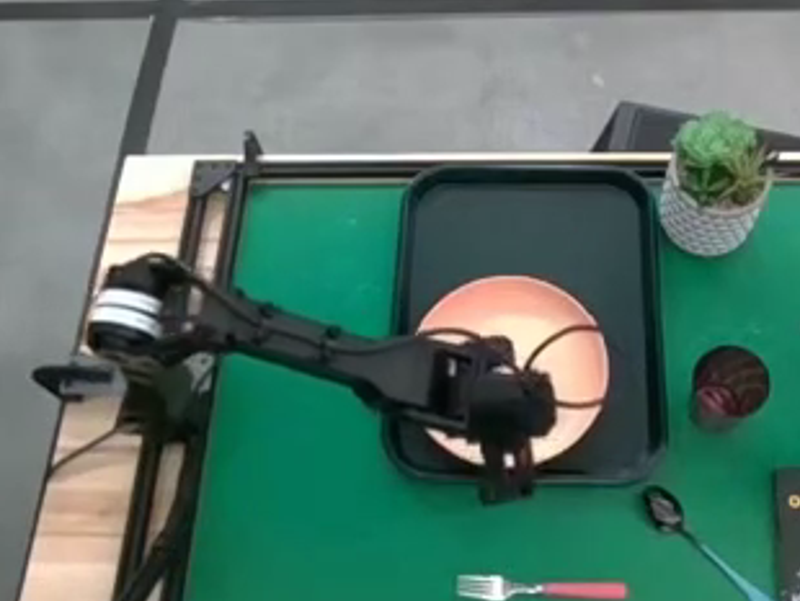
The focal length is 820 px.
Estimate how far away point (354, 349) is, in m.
0.74
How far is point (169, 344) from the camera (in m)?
0.68
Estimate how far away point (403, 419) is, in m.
0.76
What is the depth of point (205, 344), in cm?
68.8
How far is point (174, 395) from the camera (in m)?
0.91
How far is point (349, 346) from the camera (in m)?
0.74
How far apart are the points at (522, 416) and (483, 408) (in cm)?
4.1
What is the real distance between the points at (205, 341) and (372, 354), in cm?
14.4
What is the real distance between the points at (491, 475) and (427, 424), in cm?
14.8
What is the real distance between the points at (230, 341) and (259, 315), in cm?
3.1
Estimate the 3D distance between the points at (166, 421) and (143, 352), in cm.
27.1
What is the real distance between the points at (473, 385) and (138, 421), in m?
0.40
